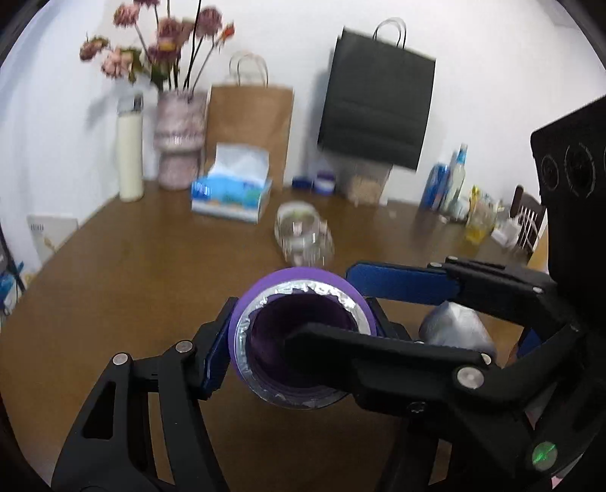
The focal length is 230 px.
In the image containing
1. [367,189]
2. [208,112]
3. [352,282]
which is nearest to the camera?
[352,282]

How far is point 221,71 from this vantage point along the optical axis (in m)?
0.46

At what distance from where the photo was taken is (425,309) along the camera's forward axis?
27.7 cm

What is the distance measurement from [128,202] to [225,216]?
24.0 cm

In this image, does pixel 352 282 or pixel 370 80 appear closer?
pixel 352 282

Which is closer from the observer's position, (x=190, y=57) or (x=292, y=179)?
(x=190, y=57)

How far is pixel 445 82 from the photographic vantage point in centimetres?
52.7

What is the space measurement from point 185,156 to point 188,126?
0.07m

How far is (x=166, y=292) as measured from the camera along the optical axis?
228 millimetres

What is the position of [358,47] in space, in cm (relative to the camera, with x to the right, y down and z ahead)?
(12.9, -43.8, 38.2)

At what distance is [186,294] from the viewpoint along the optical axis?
0.23 meters

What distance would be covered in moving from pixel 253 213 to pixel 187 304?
21.5 centimetres

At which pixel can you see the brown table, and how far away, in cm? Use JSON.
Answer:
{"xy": [114, 265], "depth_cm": 23.8}

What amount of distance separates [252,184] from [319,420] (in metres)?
0.38

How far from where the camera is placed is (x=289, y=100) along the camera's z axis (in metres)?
0.50

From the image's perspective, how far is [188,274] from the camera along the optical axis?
262 millimetres

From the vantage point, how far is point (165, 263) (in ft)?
0.88

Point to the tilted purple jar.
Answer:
[268, 337]

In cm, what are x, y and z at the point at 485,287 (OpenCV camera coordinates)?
(9.0, 2.3, 8.6)
